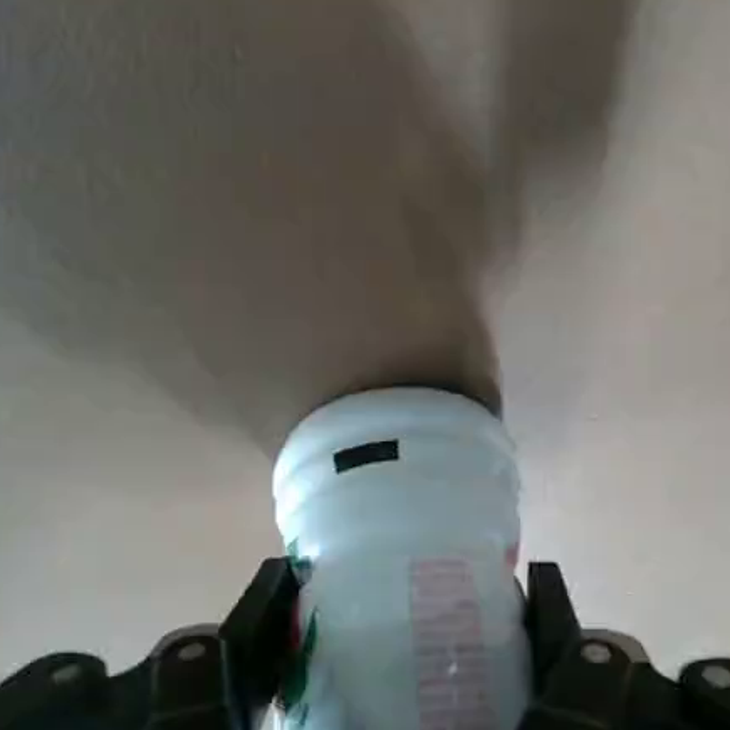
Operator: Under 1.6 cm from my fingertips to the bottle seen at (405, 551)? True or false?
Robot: false
